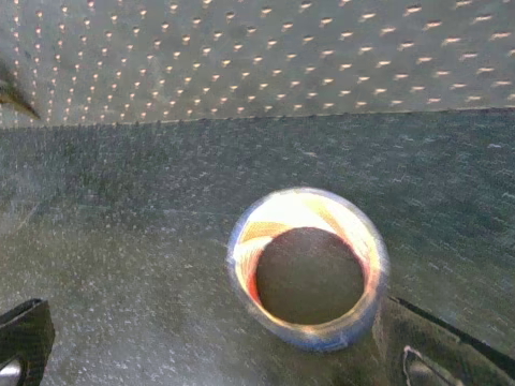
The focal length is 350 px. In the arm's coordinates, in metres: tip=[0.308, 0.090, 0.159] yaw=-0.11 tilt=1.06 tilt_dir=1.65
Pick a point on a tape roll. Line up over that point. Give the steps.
Tape roll: at (308, 328)
Where the gripper would land: (288, 362)
Offset right in the picture: about 0.018 m
Offset up in the picture: about 0.011 m
Picture right, in the arm's axes = (cos(yaw), sin(yaw)) = (cos(-0.11), sin(-0.11)) = (0.994, -0.110)
Picture up, in the arm's axes = (-sin(yaw), cos(yaw)) = (0.110, 0.994)
Move = offset right * picture right + offset up * picture up = 0.018 * (0.994, -0.110) + 0.011 * (0.110, 0.994) = (0.019, 0.009) m
New position = tip + move = (0.308, 0.090) + (0.019, 0.009) = (0.327, 0.099) m
Length of the move = sqrt(0.019^2 + 0.009^2) = 0.021 m
Lined up before the move (within 0.02 m)? 0.021 >= 0.02, so no
